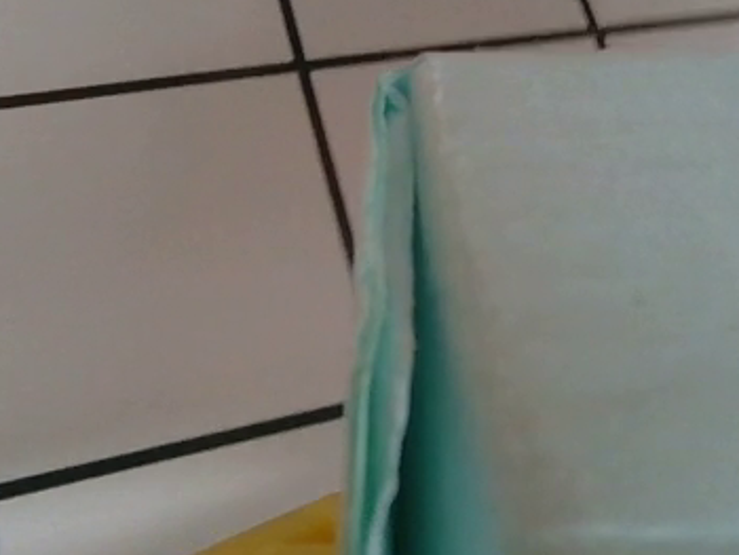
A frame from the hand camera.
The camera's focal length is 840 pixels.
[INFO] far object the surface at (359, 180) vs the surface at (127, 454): the surface at (359, 180)
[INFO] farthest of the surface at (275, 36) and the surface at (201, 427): the surface at (275, 36)
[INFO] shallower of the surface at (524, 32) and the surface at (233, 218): the surface at (233, 218)
